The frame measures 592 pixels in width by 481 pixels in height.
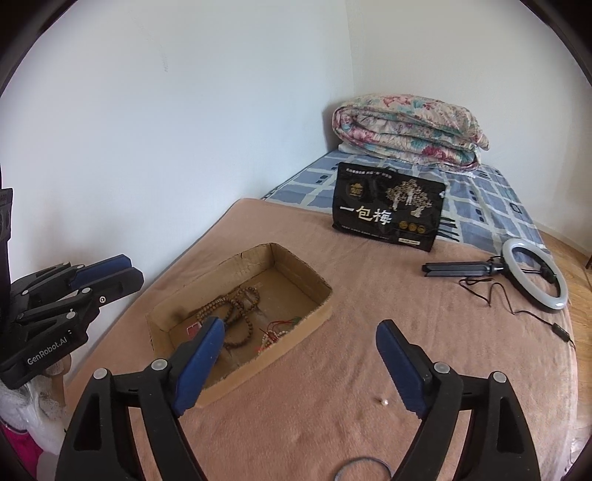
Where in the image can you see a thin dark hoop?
(365, 470)

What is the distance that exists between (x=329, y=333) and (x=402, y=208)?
292 millimetres

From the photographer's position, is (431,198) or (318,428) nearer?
(318,428)

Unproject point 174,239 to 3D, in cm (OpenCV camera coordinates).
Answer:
(-29.6, -4.2, 49.0)

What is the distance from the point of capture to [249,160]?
2.089 feet

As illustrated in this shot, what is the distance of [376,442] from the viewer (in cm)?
19.7

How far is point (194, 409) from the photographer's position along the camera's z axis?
0.805 ft

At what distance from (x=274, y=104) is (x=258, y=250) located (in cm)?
55.2

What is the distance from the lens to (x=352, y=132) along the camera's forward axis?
3.033ft

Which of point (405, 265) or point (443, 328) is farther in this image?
point (405, 265)

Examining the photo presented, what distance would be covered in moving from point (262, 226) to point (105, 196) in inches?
14.85

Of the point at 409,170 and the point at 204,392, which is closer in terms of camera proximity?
the point at 204,392

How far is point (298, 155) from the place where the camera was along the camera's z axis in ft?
2.833

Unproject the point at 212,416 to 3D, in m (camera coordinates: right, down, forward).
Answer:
(-0.115, 0.217, 0.239)

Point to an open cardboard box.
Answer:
(306, 281)

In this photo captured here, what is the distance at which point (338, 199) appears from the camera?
47.4cm

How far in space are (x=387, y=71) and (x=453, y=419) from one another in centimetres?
159.5

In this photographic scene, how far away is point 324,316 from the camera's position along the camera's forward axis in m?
0.327

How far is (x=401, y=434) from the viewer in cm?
19.7

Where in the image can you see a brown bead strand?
(236, 315)
